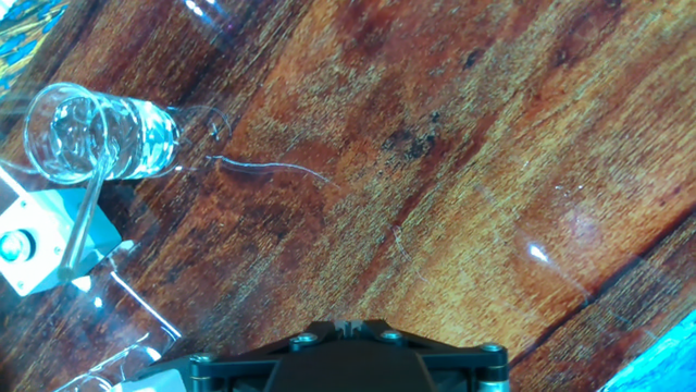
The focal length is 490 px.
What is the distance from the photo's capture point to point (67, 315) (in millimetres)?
526

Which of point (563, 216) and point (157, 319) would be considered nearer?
point (563, 216)

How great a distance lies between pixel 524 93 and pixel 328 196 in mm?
191

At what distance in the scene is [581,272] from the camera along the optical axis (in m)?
0.415

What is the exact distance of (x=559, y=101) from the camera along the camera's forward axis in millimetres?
407

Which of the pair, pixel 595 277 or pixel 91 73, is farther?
pixel 91 73

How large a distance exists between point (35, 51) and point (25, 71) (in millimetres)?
23

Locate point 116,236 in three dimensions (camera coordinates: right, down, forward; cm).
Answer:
(-23.8, 3.4, 49.8)

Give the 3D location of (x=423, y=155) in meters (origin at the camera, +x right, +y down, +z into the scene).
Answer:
(0.063, -0.042, 0.433)

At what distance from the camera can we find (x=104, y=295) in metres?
0.515

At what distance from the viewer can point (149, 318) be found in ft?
1.659

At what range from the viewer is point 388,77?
434 millimetres

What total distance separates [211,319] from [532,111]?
1.174 ft

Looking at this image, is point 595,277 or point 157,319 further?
point 157,319

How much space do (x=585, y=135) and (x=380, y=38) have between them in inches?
7.53

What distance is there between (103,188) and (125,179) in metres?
0.028

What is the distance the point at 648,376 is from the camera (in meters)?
0.410

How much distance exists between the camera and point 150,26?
18.77 inches

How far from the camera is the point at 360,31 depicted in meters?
0.435

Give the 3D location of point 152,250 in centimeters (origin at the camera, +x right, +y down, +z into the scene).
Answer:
(-20.2, 4.8, 49.8)

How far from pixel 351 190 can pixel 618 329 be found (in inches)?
10.01
